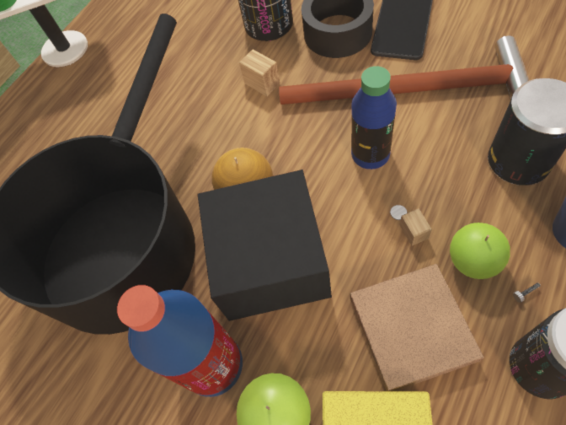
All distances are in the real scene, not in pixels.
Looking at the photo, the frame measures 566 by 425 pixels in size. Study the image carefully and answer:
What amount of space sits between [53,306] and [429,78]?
1.719ft

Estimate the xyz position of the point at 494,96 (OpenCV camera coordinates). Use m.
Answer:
(0.283, -0.155, 0.654)

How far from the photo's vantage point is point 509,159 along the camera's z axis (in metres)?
0.558

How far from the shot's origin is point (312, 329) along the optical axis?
0.538m

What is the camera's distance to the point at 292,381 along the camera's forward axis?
0.470 meters

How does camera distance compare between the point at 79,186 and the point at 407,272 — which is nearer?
the point at 407,272

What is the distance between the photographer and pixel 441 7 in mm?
742

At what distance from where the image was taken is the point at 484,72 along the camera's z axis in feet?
2.111

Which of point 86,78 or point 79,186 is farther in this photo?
point 86,78

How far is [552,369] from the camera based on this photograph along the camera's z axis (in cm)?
40.5

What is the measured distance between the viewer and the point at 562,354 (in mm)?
386

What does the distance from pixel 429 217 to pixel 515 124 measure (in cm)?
14.0

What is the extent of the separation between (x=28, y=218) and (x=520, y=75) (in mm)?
637

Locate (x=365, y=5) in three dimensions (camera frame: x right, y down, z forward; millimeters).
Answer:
(118, -294, 695)

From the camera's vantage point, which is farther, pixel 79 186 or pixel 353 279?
pixel 79 186

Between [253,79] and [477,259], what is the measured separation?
15.12 inches

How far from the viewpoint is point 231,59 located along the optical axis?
2.439ft

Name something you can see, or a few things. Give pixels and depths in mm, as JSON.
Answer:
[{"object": "bolt", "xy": [520, 295], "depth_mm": 516}, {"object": "block", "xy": [415, 227], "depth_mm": 550}]
